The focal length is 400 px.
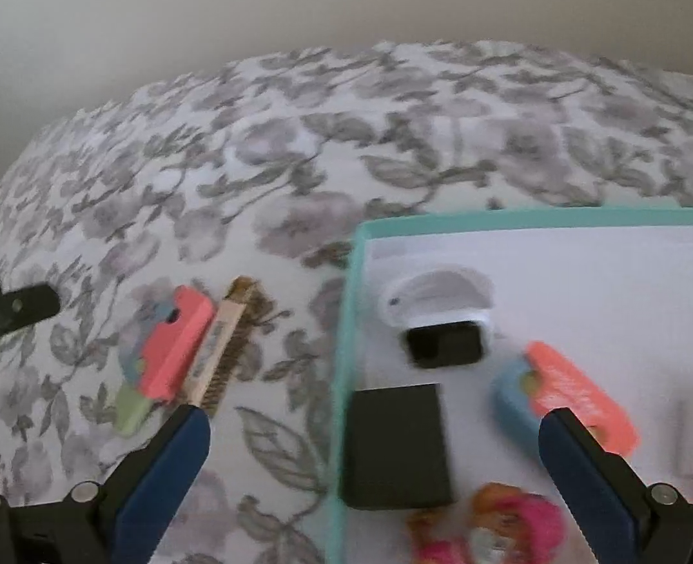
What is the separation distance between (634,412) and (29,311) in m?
0.30

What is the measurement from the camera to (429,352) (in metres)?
0.17

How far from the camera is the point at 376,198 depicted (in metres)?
0.26

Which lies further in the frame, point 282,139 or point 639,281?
point 282,139

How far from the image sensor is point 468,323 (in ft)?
0.53

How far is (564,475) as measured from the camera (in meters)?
0.08

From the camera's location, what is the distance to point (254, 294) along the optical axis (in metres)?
0.23

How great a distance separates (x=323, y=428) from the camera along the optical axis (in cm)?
18.8

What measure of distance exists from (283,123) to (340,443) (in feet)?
0.86

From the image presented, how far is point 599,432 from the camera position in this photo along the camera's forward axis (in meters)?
0.13

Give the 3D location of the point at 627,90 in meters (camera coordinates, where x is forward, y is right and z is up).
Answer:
(0.277, 0.266, 0.187)

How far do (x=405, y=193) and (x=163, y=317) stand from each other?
0.574ft

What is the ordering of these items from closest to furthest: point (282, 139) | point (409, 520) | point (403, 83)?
1. point (409, 520)
2. point (282, 139)
3. point (403, 83)

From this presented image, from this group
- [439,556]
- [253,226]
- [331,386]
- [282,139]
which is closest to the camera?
[439,556]

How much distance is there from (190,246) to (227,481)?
0.568 ft

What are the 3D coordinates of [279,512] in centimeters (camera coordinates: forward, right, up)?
(16.9, -3.4, -11.2)

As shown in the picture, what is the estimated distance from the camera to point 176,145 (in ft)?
1.24

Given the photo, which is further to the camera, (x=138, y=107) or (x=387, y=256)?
(x=138, y=107)

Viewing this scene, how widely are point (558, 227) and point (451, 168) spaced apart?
0.09m

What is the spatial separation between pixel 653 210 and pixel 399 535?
0.22 meters

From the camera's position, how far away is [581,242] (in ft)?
0.65

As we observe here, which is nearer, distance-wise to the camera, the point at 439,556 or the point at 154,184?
the point at 439,556

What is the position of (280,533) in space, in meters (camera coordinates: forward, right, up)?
(0.162, -0.034, -0.121)
